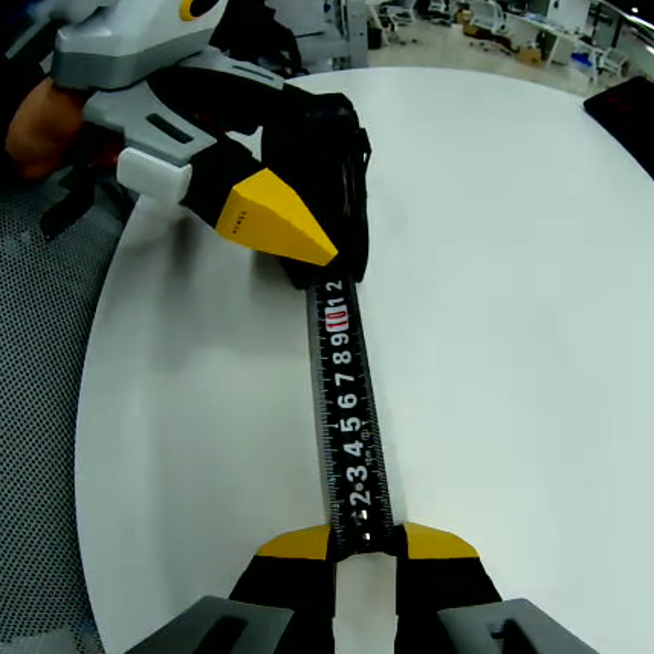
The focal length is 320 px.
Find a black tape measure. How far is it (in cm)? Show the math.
Location: (352, 456)
Edges: (316, 417), (375, 409)
Span in the image = sqrt((375 - 316)**2 + (417 - 409)**2) = 60 px
Actual span ~ 2.3 cm
Depth = focal length * actual span / span in the image = 320 * 2.3 / 60 = 12.3 cm
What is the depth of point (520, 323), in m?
0.160
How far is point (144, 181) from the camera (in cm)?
9.4
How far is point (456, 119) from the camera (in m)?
0.238
